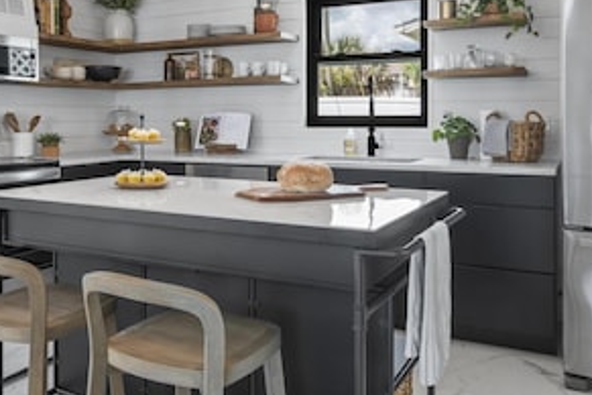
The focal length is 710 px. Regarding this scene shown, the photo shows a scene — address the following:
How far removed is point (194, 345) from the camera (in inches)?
76.7

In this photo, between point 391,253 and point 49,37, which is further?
point 49,37

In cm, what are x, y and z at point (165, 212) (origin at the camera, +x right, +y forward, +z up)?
(-40, 213, -4)

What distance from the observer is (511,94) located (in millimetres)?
4371

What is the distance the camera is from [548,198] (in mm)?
3774

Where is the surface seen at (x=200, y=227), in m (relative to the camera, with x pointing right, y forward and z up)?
(-0.28, 2.08, -0.08)

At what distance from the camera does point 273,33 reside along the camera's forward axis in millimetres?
4799

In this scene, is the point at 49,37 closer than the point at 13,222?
No

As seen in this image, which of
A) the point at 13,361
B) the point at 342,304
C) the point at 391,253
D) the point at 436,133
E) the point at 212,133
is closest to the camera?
the point at 391,253

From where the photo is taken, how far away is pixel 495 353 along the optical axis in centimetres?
392

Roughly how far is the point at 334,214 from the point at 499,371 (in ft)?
6.35

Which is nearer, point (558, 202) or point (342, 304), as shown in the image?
point (342, 304)

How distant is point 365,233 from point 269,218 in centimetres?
29

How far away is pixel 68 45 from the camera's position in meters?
5.01

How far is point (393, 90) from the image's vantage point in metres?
4.79

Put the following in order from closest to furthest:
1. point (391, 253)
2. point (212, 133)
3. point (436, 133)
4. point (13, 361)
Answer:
point (391, 253) < point (13, 361) < point (436, 133) < point (212, 133)

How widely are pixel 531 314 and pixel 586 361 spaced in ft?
1.64

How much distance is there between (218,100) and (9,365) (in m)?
2.51

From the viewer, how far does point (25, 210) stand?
249 centimetres

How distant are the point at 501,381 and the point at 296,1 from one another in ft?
9.33

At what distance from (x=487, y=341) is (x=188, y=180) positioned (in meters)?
1.99

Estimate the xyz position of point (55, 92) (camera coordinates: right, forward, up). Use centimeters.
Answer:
(-181, 515, 79)

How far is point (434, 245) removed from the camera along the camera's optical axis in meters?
2.18
